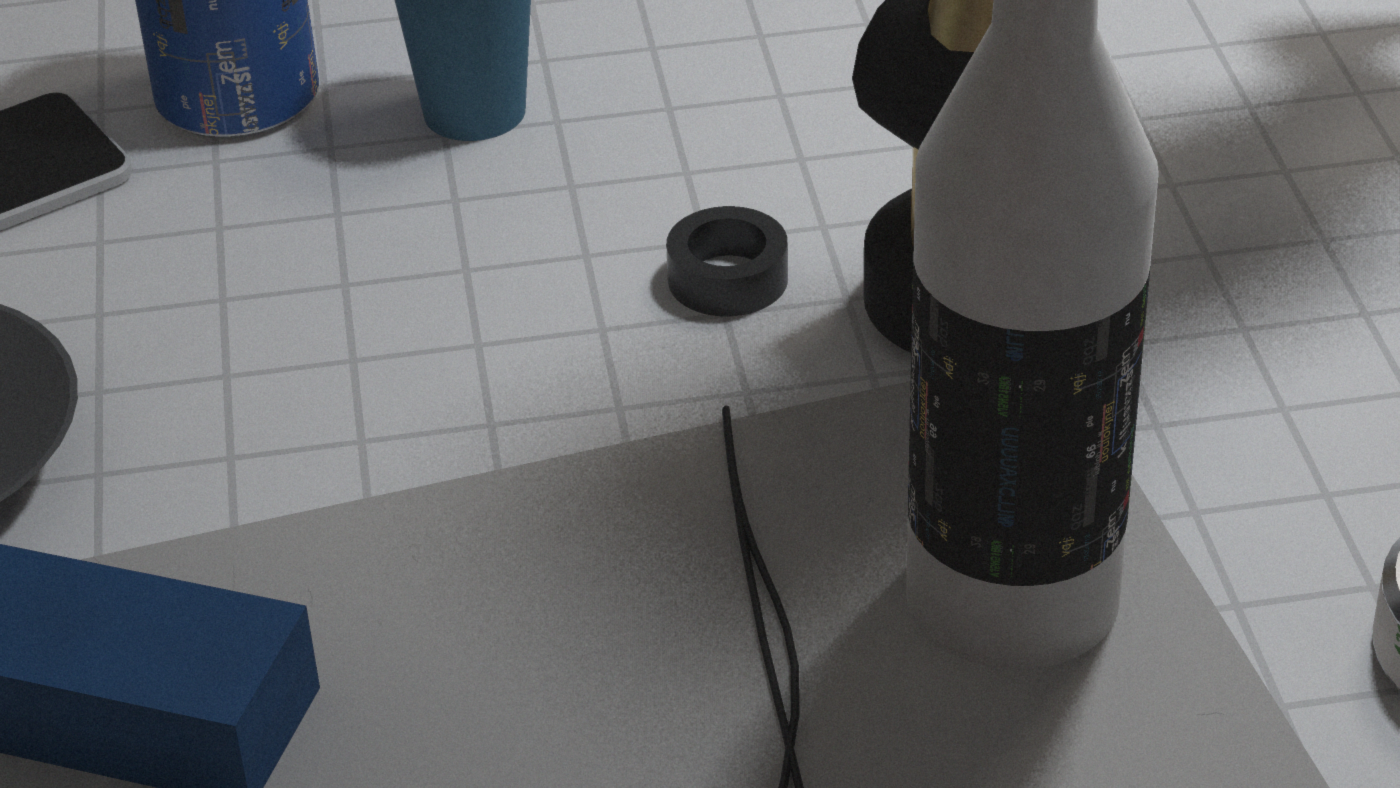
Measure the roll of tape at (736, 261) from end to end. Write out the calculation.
True size ≈ 4.8 cm
Opposite edges: (667, 261), (787, 261)
Apparent size = 787 - 667 = 120 px
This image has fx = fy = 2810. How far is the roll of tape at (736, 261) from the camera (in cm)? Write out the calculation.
Distance = focal length × true size / apparent size = 2810 × 4.8 / 120 = 112.4 cm
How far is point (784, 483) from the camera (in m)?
1.053
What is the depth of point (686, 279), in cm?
113.0
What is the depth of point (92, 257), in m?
1.178
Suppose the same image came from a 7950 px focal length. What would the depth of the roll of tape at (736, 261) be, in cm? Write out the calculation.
Distance = focal length × true size / apparent size = 7950 × 4.8 / 120 = 318.0 cm
